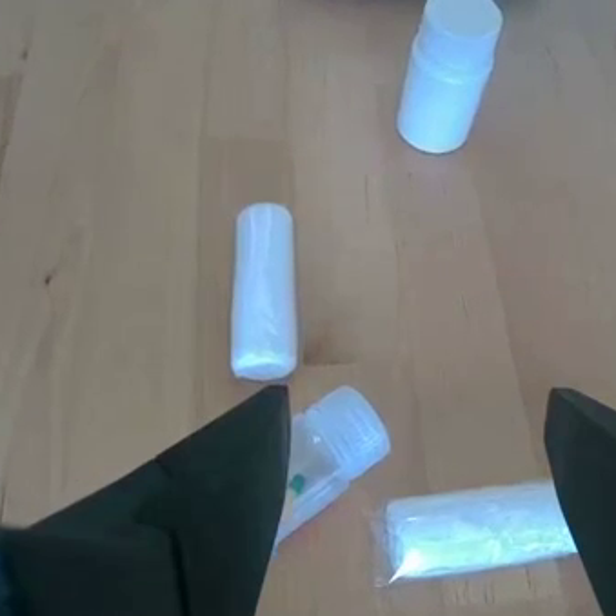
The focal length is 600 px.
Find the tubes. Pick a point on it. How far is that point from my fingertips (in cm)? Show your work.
Where the fingertips would meet: at (422, 430), depth ≈ 10.9 cm
Tubes: at (264, 313), depth ≈ 24.0 cm
Forward = object depth - fingertip depth = 24.0 - 10.9 = 13.1 cm
Right of the fingertips ≈ -5.1 cm
Down from the fingertips ≈ -2.5 cm
Straight-line distance = sqrt(forward^2 + right^2 + down^2) = sqrt(13.1^2 + (-5.1)^2 + (-2.5)^2) = 14.3 cm
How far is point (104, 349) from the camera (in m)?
0.245
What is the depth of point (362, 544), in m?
0.222
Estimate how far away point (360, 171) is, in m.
0.304
